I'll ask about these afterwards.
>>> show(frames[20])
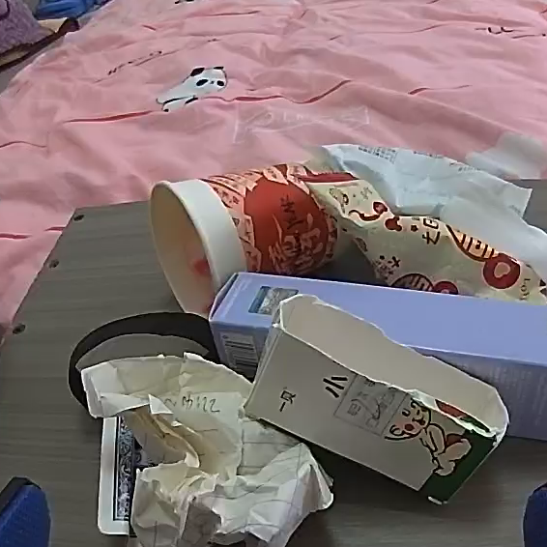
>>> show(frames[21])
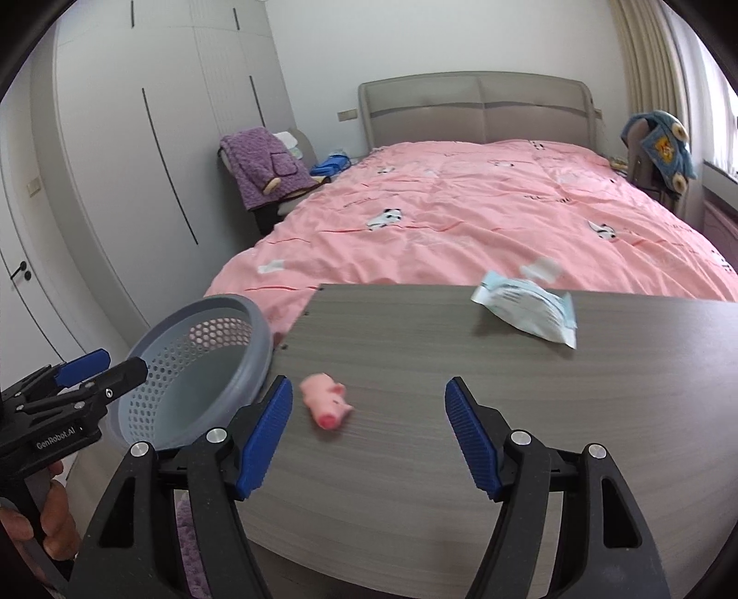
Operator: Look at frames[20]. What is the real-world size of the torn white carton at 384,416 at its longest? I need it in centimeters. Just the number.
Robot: 8.1
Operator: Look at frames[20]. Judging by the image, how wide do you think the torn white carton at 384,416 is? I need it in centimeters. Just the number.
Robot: 4.3
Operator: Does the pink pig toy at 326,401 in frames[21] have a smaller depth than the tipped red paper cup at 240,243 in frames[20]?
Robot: Yes.
